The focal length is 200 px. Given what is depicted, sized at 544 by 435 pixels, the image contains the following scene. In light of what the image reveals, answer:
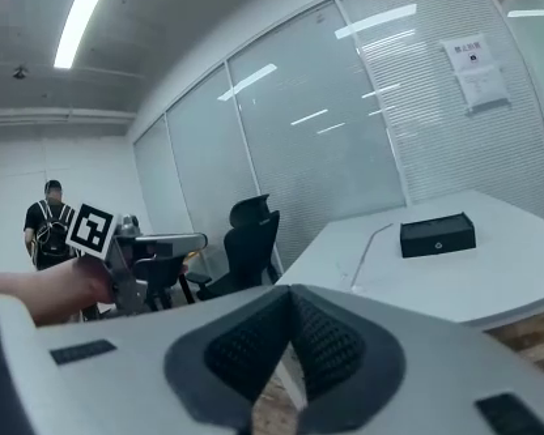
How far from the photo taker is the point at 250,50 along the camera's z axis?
133.2cm

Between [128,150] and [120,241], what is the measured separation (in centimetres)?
343.2

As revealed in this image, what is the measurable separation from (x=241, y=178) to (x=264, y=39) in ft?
4.032

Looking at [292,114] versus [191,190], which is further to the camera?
[191,190]

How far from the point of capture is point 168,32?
1.778 meters

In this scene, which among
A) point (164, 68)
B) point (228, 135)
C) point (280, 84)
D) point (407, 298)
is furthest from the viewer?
point (164, 68)

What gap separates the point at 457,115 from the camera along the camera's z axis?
0.793m

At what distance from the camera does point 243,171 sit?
1680 mm

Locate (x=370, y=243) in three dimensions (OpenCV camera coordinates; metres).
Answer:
(0.431, 0.124, 0.811)

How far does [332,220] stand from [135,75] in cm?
310.6

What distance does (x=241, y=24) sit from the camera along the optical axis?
1292 millimetres

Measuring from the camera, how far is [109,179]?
97.73 inches

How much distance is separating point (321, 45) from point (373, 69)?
43.7cm

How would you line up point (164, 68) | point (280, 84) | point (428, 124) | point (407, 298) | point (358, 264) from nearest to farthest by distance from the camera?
point (407, 298)
point (358, 264)
point (428, 124)
point (280, 84)
point (164, 68)

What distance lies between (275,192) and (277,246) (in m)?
0.468

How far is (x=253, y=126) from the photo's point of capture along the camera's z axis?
59.74 inches

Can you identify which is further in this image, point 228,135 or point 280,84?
point 228,135

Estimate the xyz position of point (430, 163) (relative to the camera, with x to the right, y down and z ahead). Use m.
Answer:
(0.978, -0.302, 0.965)

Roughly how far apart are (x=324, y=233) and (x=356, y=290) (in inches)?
26.03

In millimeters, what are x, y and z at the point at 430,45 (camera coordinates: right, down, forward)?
(997, -1052, 715)

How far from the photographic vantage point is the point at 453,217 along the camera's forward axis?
55.8 cm

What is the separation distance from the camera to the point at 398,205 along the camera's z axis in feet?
3.739
